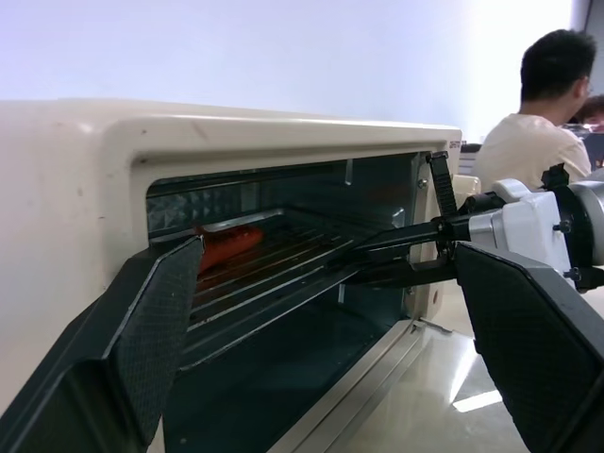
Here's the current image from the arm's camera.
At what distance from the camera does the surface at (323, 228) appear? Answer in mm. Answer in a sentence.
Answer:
Measured from the camera, the surface at (323, 228) is 379 mm away.
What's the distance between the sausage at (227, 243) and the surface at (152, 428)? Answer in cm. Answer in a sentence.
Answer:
The straight-line distance between the sausage at (227, 243) and the surface at (152, 428) is 23.4 cm.
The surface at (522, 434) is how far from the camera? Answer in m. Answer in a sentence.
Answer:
Seen from the camera, the surface at (522, 434) lies at a depth of 0.071 m.
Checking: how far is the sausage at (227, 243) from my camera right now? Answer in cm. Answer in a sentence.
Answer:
Measured from the camera, the sausage at (227, 243) is 30.0 cm away.
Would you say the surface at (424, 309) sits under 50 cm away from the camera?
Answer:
Yes.
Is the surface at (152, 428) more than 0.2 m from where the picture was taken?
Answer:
No.
